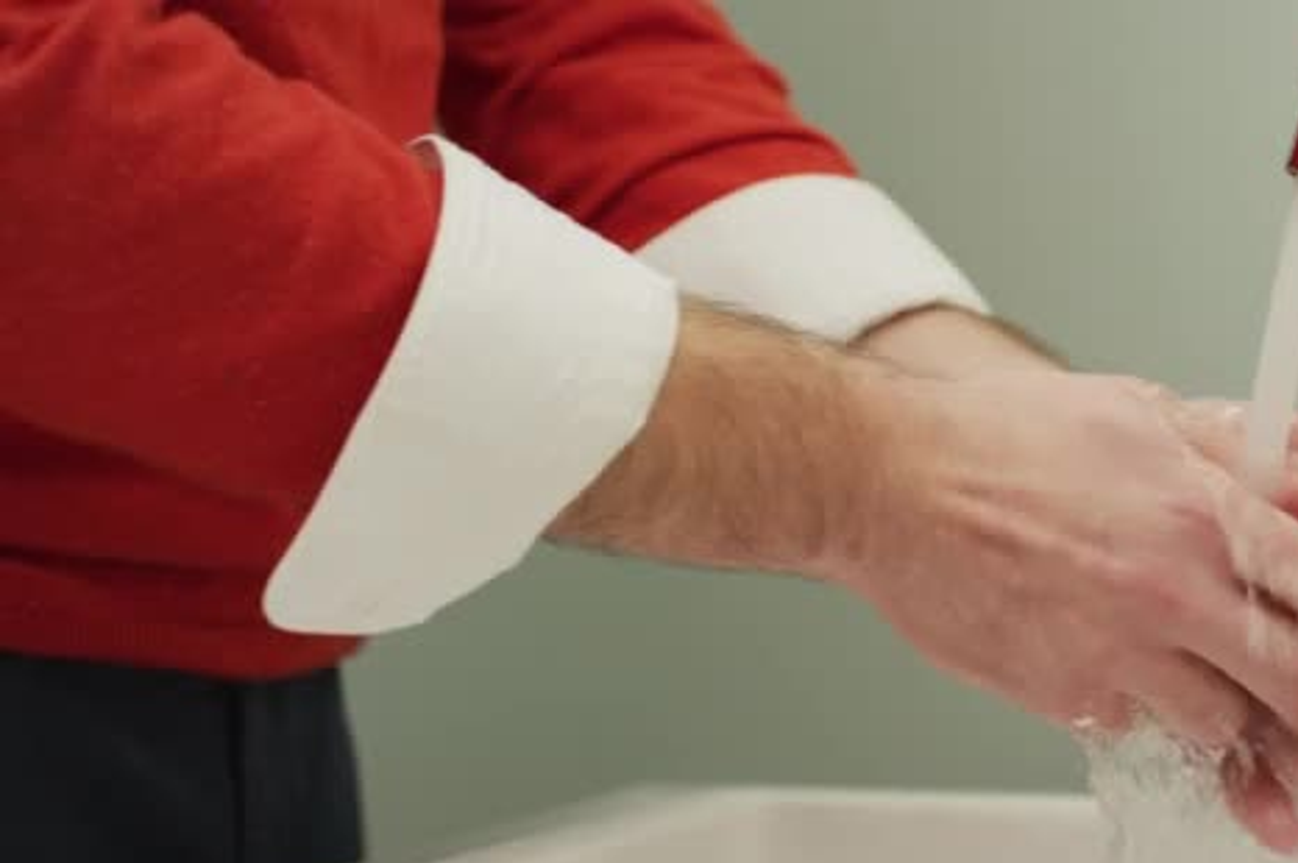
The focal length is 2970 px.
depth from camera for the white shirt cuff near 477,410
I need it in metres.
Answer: 0.806
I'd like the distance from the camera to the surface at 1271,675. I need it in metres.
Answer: 0.887
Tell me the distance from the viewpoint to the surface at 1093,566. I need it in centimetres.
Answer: 87.6
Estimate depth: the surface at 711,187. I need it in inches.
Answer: 42.8
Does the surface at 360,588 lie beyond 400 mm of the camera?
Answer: yes
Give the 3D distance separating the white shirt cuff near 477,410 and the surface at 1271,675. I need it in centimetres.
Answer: 25.3
